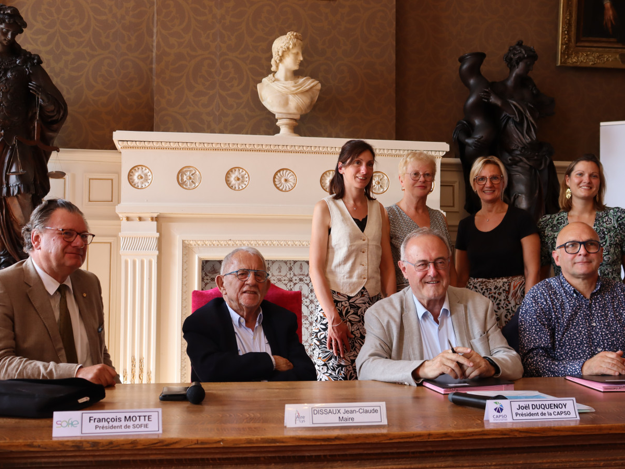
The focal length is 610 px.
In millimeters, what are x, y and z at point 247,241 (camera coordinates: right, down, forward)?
(-417, 44, 3879)

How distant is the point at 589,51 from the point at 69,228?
4.51m

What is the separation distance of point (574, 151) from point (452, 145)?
108 cm

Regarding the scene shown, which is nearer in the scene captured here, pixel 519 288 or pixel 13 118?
pixel 519 288

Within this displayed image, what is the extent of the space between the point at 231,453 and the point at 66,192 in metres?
3.60

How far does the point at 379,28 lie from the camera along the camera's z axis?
4.45 m

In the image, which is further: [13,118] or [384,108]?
[384,108]

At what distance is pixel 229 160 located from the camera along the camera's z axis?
387 centimetres

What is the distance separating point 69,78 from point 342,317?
9.96 feet

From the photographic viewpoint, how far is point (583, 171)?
8.59ft

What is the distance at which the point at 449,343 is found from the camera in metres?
1.94

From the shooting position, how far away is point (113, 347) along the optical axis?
3967 mm

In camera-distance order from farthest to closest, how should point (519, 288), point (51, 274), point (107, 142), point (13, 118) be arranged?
point (107, 142)
point (13, 118)
point (519, 288)
point (51, 274)

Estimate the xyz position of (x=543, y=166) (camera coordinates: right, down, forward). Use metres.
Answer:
(1.65, -0.49, 4.31)

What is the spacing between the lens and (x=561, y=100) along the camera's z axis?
4961 mm

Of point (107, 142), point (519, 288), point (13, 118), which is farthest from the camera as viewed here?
point (107, 142)

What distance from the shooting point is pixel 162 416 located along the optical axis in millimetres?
1258

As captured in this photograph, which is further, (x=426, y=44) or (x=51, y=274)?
(x=426, y=44)

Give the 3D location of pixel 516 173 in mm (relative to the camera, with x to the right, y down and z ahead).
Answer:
(1467, -434, 4349)

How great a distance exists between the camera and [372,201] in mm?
2714

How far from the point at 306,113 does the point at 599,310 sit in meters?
2.75

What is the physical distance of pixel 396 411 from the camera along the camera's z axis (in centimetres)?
134

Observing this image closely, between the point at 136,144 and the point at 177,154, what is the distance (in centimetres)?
26
